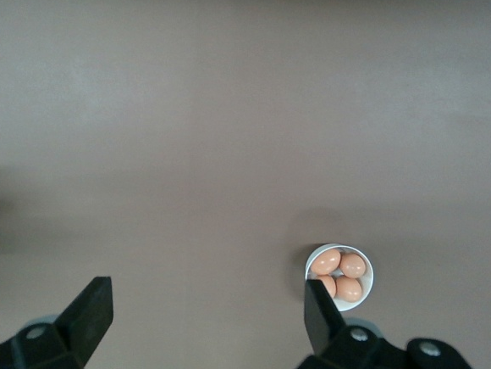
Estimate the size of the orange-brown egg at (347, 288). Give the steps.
Physical size ≈ 4.2 cm
Edges: (336, 288), (361, 288)
Apparent size = 361 - 336 = 25 px
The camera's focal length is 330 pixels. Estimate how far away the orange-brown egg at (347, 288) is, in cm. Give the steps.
Distance from the camera = focal length × physical size / apparent size = 330 × 4.2 / 25 = 55.4 cm
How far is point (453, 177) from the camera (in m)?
0.59
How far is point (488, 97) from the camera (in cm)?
57.8
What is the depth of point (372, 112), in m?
0.58
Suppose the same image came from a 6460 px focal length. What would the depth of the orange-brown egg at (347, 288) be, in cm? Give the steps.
Distance from the camera = focal length × physical size / apparent size = 6460 × 4.2 / 25 = 1085.3 cm
